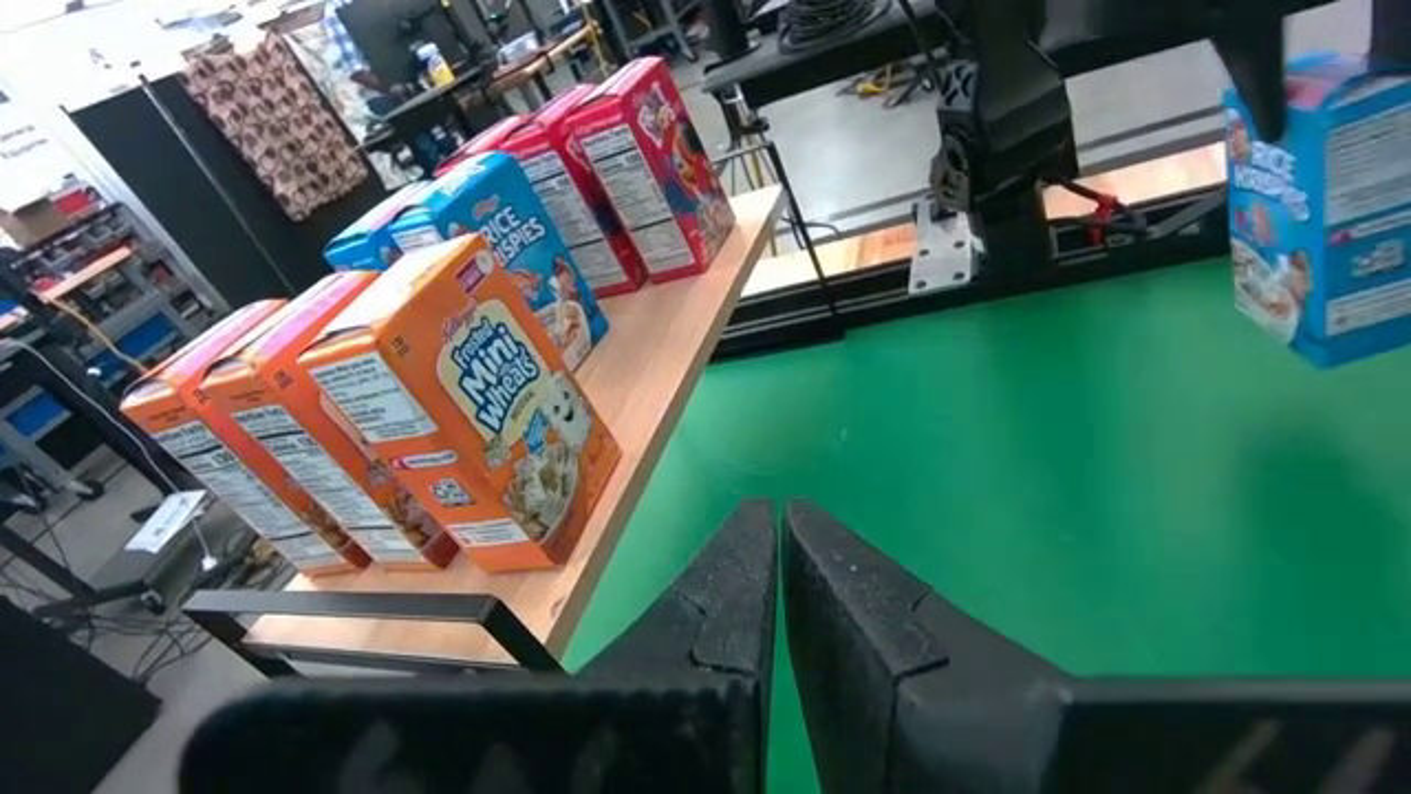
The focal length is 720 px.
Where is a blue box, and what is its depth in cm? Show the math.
Pixel: (1319, 210)
Edge pixels: (1317, 56), (1317, 365)
Size in pixels = 365 - 56 = 309 px
Real size ≈ 13.8 cm
Depth = focal length · real size / size in pixels = 720 · 13.8 / 309 = 32.2 cm
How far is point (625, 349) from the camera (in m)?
0.430
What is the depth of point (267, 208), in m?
4.801
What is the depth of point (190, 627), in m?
2.351
